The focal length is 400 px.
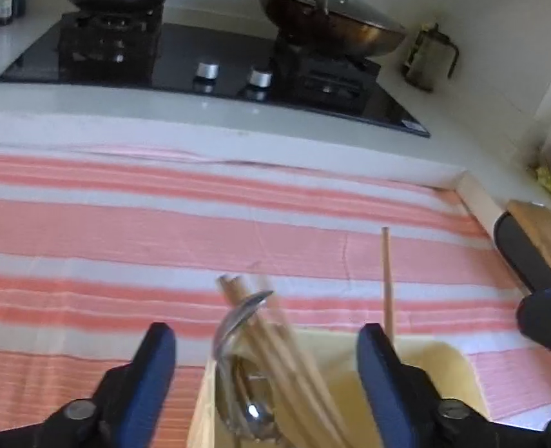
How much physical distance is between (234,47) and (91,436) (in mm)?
829

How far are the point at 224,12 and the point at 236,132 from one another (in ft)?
1.92

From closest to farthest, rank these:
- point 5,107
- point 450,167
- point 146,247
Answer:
point 146,247
point 5,107
point 450,167

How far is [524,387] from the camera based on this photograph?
364 mm

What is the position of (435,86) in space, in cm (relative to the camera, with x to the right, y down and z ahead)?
(45.4, -38.9, 101.3)

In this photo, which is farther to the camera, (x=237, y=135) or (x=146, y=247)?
(x=237, y=135)

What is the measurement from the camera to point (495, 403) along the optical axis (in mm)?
337

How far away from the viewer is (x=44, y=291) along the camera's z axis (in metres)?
0.30

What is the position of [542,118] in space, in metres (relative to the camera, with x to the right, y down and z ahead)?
(0.590, -0.233, 0.714)

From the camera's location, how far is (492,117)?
2.717ft

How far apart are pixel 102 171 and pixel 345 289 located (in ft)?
1.03

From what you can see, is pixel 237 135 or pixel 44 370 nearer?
pixel 44 370

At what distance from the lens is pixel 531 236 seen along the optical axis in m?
0.51

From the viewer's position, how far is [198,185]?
47.9 cm

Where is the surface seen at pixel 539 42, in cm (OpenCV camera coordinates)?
(59.1, -40.5, 67.5)

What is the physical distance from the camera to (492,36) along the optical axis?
808 mm

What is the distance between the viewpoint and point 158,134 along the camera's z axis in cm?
48.1

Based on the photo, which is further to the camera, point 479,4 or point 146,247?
point 479,4

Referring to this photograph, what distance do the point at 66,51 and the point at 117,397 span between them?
2.199ft

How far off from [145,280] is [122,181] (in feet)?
0.50

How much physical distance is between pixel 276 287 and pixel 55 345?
21.4cm

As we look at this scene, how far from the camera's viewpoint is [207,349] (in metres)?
0.31

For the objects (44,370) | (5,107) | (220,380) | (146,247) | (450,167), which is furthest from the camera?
(450,167)
